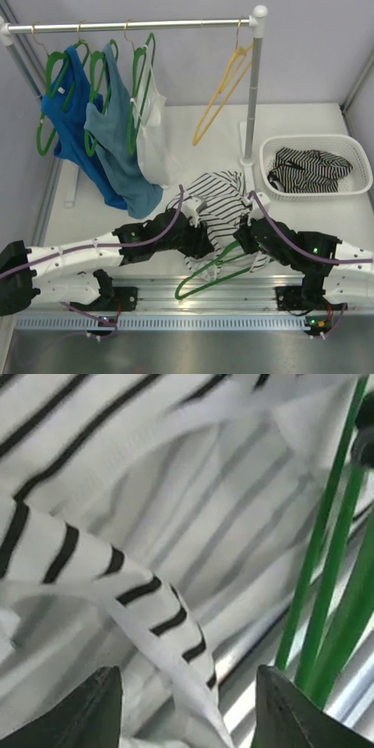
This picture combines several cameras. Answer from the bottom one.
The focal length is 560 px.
**Report the depth value at the surface at (9,669).**
Estimated at 23.4 cm.

**How far from the camera would you say the surface at (262,662) is?**
Estimated at 29.8 cm.

**What's the z-distance of the surface at (220,478) from the camera?**
Depth: 29.1 cm.

**Tell me how far into the scene the surface at (136,595) sits, measured from the camera.**
About 21.5 cm.

**So how far is the surface at (247,462) from the surface at (136,595)?**
Estimated: 11.8 cm.

**What is the true 3D distance from the surface at (262,662) to the surface at (139,536)?**
Somewhere around 10.0 cm.

